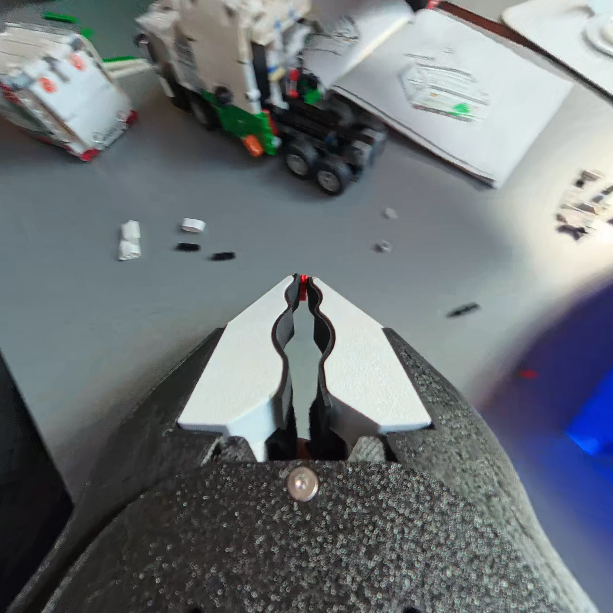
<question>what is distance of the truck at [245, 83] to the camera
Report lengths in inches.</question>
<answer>7.2in.</answer>
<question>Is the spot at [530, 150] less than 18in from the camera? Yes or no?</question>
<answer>Yes.</answer>
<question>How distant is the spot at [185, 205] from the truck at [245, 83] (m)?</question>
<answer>0.104m.</answer>
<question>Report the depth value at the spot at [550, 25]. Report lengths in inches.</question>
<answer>11.7in.</answer>
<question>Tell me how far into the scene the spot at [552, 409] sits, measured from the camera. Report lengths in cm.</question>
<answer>16.1cm.</answer>
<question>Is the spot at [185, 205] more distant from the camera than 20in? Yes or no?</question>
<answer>No.</answer>
